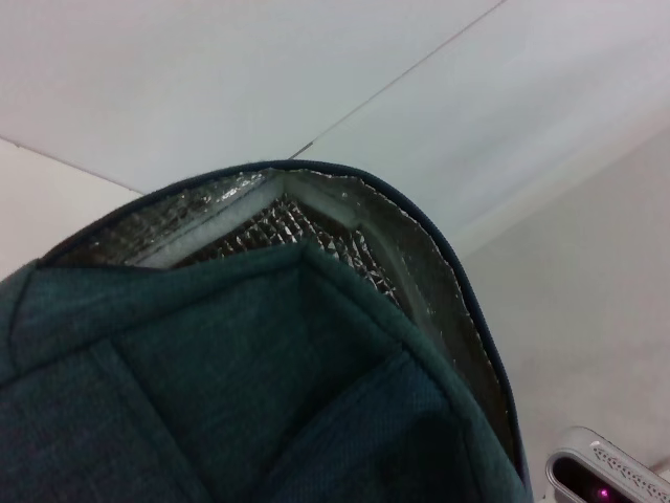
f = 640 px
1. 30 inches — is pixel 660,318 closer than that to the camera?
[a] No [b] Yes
[a]
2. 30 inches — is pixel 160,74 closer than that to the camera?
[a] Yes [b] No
[a]
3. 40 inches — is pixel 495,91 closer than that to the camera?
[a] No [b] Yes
[b]
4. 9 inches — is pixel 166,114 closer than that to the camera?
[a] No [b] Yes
[a]
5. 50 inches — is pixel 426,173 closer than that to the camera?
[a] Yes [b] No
[a]
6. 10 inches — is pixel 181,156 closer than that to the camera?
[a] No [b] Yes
[a]
